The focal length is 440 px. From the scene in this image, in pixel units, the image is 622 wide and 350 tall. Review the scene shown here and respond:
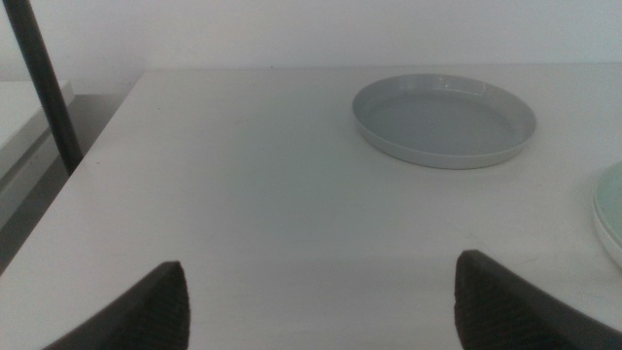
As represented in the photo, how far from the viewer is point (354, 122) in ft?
1.604

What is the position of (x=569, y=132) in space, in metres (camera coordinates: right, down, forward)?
(0.265, -0.047, 0.462)

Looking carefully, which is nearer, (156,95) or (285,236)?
(285,236)

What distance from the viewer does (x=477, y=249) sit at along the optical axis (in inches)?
12.61

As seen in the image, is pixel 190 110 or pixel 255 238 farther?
pixel 190 110

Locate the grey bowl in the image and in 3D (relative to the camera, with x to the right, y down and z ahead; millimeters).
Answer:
(444,119), at (143, -65, 489)

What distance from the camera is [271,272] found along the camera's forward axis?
0.999ft

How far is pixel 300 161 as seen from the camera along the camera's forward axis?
1.383 ft

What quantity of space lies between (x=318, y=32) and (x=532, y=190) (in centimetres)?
34.9

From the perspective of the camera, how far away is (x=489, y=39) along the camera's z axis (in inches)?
23.54

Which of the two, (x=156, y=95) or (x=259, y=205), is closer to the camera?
(x=259, y=205)

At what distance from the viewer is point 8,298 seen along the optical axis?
288mm

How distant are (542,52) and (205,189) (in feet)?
1.637

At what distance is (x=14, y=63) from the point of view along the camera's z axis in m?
0.615

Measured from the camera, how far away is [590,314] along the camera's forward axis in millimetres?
271

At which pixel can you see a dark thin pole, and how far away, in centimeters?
[44, 87], 39.8 centimeters

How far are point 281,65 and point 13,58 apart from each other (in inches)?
14.62

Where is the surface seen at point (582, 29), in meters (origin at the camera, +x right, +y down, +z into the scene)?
(0.356, -0.197, 0.588)

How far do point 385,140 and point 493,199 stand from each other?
4.38 inches
